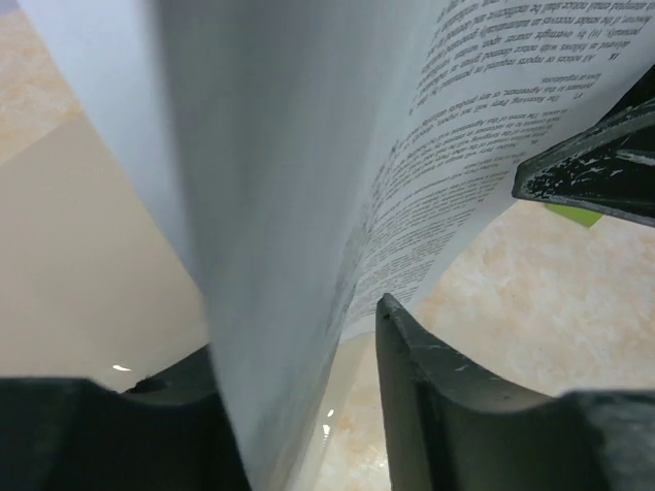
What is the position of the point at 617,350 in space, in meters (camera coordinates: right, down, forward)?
(0.244, 0.088, 0.371)

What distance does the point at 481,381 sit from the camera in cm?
7.7

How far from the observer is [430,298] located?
349 millimetres

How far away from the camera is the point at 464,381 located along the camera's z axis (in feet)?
0.25

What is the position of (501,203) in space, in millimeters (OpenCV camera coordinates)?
(74, -18, 188)

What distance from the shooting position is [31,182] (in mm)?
340

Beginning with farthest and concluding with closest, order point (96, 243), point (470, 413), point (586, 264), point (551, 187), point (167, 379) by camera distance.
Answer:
point (586, 264)
point (96, 243)
point (551, 187)
point (167, 379)
point (470, 413)

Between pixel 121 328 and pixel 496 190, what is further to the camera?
pixel 121 328

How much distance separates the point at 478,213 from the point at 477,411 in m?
0.15

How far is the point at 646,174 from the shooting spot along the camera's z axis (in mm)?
166

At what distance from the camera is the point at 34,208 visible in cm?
32.7

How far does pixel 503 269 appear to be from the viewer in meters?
0.40

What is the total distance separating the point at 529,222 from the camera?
44.0 cm

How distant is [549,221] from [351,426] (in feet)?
0.98

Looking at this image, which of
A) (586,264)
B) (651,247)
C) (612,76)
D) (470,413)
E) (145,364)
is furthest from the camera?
(651,247)

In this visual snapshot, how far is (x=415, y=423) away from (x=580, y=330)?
0.36 meters

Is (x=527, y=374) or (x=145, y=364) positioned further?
(x=527, y=374)

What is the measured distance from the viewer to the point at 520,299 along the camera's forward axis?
379mm

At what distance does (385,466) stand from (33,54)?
0.48 metres

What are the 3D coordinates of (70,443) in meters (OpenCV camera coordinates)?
(-0.019, 0.015, 0.033)

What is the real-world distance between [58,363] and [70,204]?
0.13 metres

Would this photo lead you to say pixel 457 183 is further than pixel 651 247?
No

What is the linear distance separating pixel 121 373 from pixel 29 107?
262 millimetres
